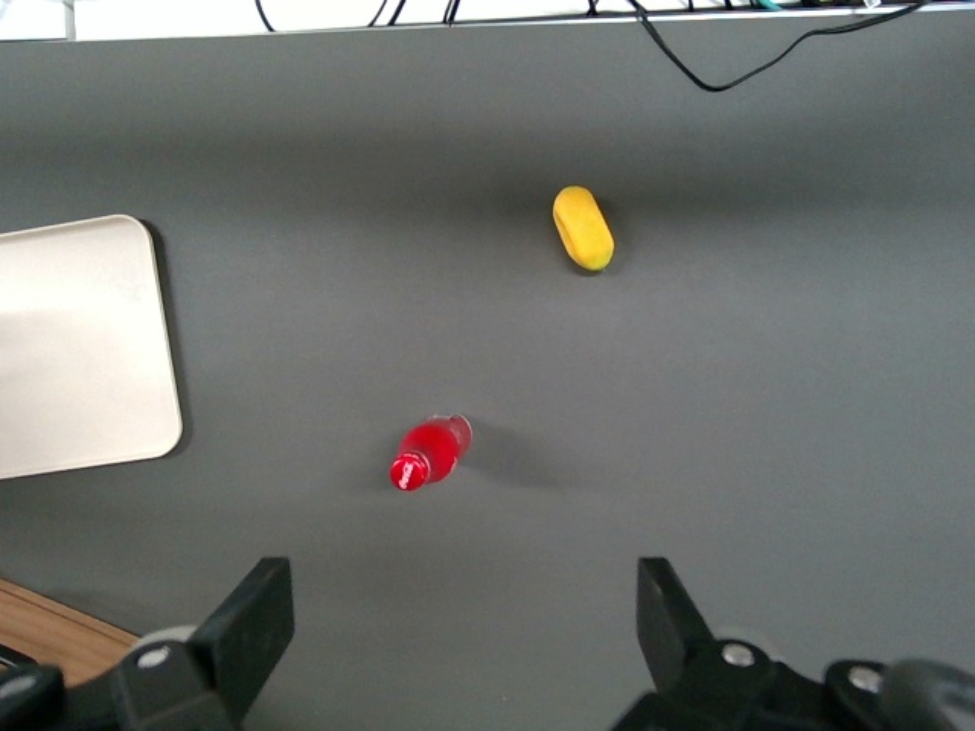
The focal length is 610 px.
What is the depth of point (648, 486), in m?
0.634
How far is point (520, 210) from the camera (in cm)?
63.3
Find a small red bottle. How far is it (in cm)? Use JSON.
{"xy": [430, 454], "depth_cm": 51.0}
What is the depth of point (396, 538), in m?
0.660
